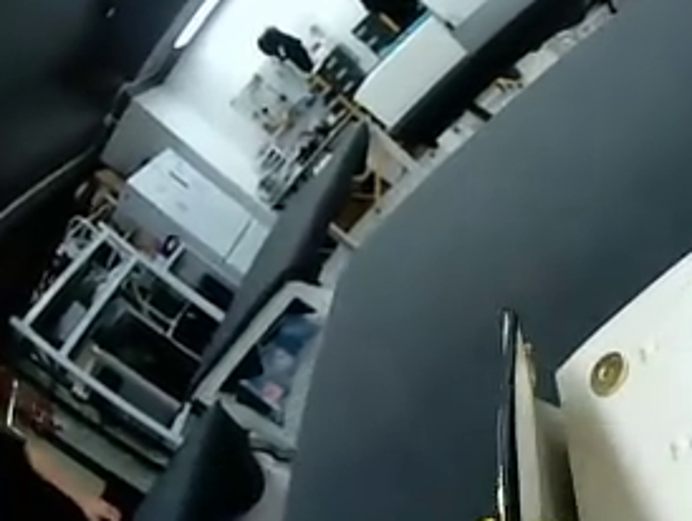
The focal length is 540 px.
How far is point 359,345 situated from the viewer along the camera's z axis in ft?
1.915

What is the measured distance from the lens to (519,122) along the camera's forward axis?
0.628 m

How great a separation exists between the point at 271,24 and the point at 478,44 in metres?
4.640

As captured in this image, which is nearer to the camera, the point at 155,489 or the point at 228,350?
the point at 155,489

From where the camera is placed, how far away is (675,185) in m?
0.290

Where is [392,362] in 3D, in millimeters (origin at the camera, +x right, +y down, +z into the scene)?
(42, 93, 481)

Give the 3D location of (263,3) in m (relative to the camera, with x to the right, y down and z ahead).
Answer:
(-1.059, -2.754, 5.337)

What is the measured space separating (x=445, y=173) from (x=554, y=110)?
0.687ft

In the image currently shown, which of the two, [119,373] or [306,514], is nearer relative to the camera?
[306,514]

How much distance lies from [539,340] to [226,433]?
949mm

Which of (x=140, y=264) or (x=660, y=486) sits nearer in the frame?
(x=660, y=486)

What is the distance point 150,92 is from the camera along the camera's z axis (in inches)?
228.51

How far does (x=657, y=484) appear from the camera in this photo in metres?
0.129

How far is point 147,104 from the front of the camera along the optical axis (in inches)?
220.17

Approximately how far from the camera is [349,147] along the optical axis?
2.404 m

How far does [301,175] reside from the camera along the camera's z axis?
18.133 ft

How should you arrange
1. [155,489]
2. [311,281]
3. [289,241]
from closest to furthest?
[155,489] < [311,281] < [289,241]

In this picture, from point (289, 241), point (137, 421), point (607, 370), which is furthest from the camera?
point (137, 421)

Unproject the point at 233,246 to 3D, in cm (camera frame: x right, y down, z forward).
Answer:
(-104.2, -14.5, 486.1)

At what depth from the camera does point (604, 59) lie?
0.545 metres

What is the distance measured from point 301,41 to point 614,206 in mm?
5452

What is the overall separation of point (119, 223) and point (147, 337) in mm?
1460

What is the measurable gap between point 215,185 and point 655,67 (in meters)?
5.293
